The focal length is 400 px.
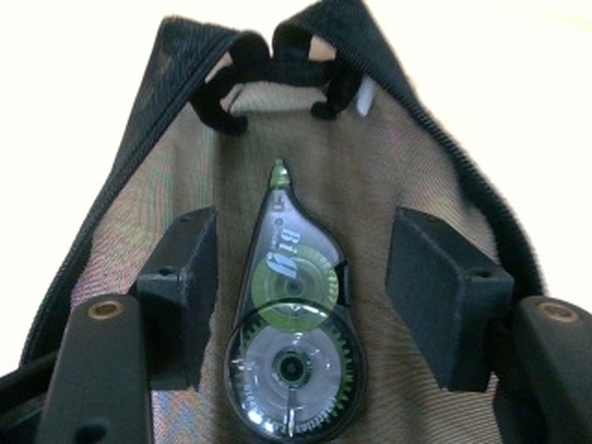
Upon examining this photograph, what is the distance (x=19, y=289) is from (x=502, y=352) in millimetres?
175

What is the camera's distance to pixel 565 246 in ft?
0.52

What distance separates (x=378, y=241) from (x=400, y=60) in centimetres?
8.5

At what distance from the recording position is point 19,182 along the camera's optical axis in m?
0.17

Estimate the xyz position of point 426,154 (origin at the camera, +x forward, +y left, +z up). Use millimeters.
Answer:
(171, -54, 28)

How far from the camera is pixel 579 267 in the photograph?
15.7cm

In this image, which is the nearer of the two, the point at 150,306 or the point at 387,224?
the point at 150,306

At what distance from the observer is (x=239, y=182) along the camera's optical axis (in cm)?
17.0

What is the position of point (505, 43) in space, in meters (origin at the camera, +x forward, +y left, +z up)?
(0.185, -0.093, 0.079)

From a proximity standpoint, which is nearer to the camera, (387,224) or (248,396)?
(248,396)

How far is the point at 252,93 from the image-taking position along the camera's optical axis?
0.18 m

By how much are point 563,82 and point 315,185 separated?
0.375ft

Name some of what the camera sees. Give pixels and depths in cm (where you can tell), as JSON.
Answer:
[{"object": "black mesh pouch", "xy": [150, 213]}, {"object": "correction tape dispenser", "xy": [293, 333], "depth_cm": 10.6}]

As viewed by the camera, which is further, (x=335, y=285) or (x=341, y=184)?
(x=341, y=184)

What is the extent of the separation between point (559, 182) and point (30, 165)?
0.23 meters

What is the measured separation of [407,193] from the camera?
6.58 inches

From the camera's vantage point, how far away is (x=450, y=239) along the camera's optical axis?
87mm

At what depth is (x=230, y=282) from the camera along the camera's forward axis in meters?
0.16
